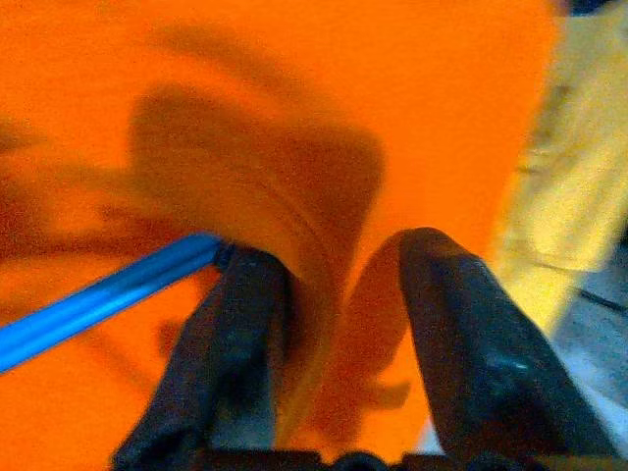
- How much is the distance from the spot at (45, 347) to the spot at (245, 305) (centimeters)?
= 5.0
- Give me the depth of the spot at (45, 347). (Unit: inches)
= 3.3
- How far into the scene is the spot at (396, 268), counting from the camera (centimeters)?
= 9.8
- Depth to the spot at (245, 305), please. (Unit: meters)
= 0.066
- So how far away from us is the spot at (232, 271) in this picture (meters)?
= 0.073
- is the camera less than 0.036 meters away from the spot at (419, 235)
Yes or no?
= no
